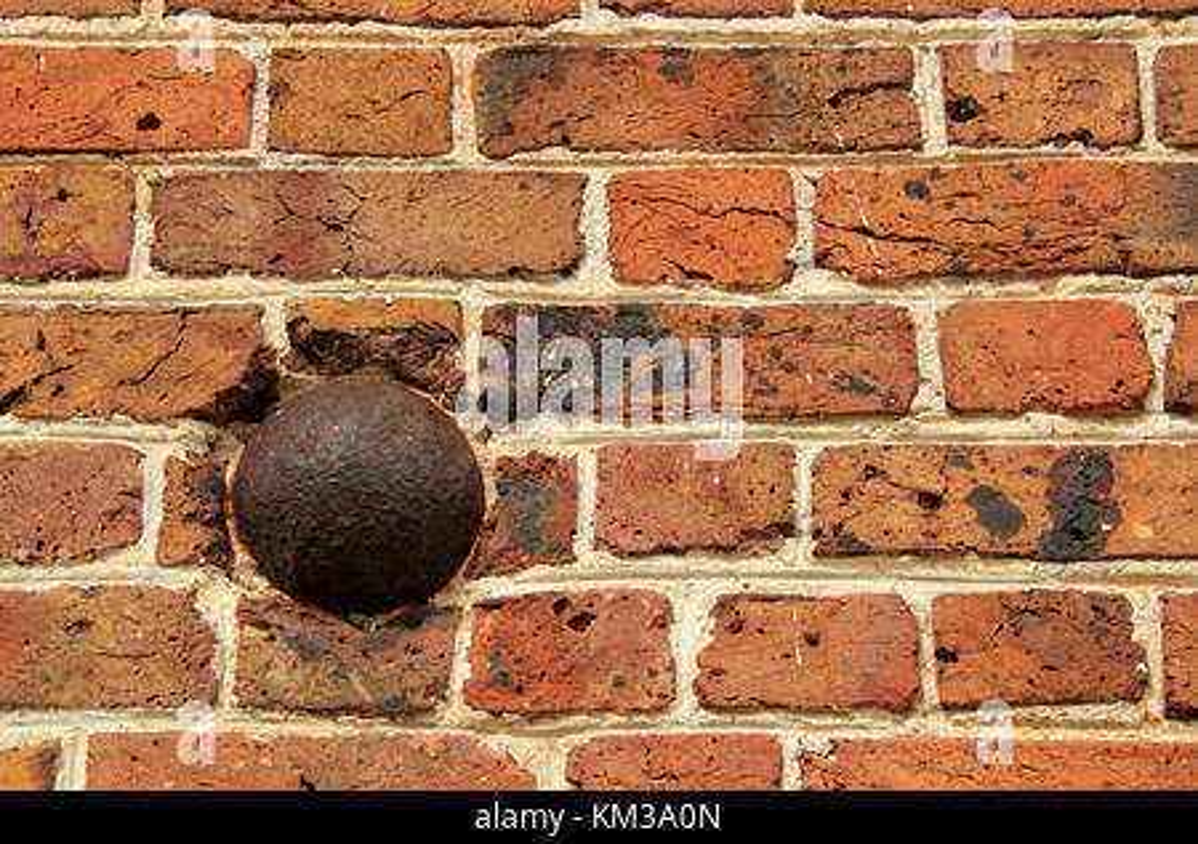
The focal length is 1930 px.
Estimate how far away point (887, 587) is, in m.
0.944
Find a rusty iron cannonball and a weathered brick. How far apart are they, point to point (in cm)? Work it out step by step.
Rusty iron cannonball: at (358, 496), depth ~ 92.8 cm
Weathered brick: at (296, 765), depth ~ 92.2 cm
Offset across the image ~ 13.2 cm
Depth offset = 92.8 - 92.2 = 0.6 cm
Distance = sqrt(offset across the image**2 + depth offset**2) = sqrt(13.2**2 + 0.6**2) = 13.2 cm
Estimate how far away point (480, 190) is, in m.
0.984
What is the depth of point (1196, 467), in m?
0.953
